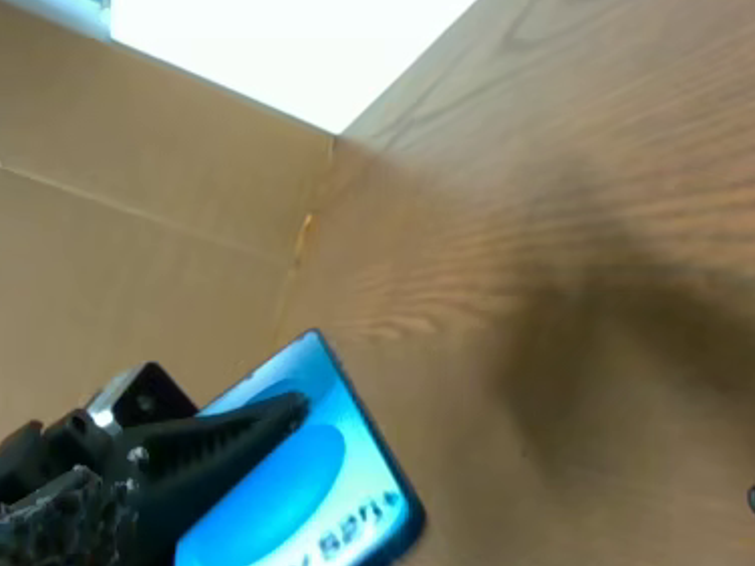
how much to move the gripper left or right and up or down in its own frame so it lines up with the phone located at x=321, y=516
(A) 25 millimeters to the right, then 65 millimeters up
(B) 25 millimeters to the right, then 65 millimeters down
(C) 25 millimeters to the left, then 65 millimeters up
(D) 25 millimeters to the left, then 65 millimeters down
(D) 25 millimeters to the left, then 65 millimeters down
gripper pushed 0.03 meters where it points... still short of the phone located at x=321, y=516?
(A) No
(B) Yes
(B) Yes
